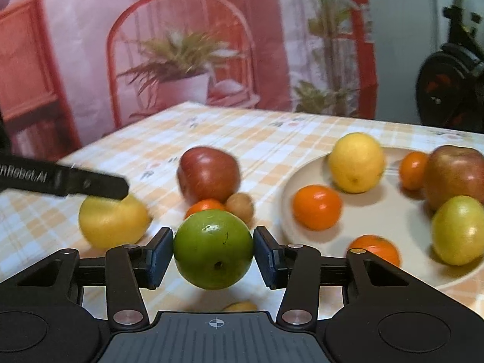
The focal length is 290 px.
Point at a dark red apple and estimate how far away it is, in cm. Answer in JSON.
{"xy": [208, 172], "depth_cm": 24.6}
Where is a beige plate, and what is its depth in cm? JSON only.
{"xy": [391, 213], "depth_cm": 20.8}
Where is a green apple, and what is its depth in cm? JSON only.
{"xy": [212, 245], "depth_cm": 12.4}
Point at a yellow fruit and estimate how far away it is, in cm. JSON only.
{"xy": [357, 161], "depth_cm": 22.3}
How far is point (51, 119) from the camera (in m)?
0.675
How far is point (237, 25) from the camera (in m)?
0.729
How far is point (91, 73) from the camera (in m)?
0.672
